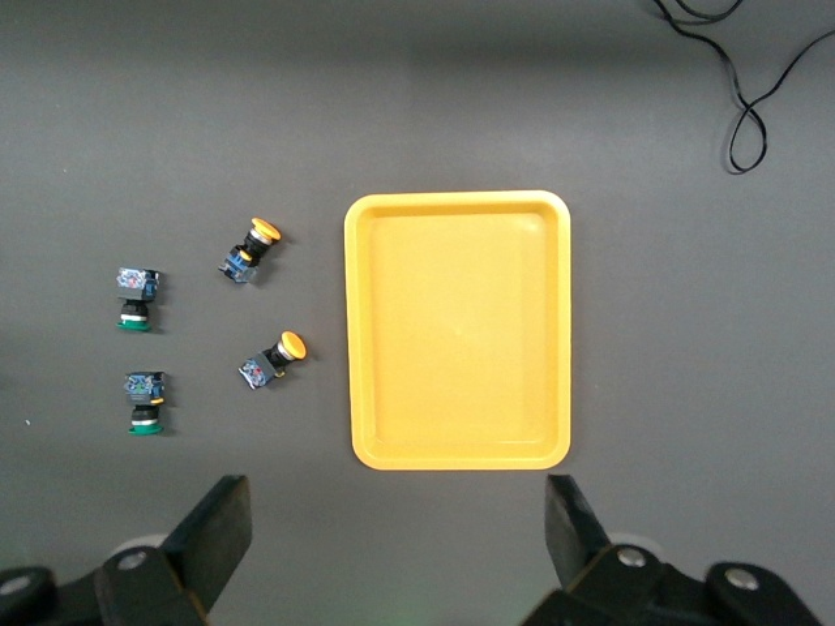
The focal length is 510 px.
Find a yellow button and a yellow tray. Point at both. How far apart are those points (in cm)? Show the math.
Yellow button: pixel (291, 342), depth ≈ 62.1 cm
Yellow tray: pixel (459, 277), depth ≈ 62.3 cm
Difference in the image plane ≈ 22.2 cm
Depth difference = 62.3 - 62.1 = 0.2 cm
Total distance = sqrt(difference in the image plane^2 + depth difference^2) = sqrt(22.2^2 + 0.2^2) = 22.2 cm
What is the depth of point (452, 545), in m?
0.654
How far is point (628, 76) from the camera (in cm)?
59.2
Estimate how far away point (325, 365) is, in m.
0.646
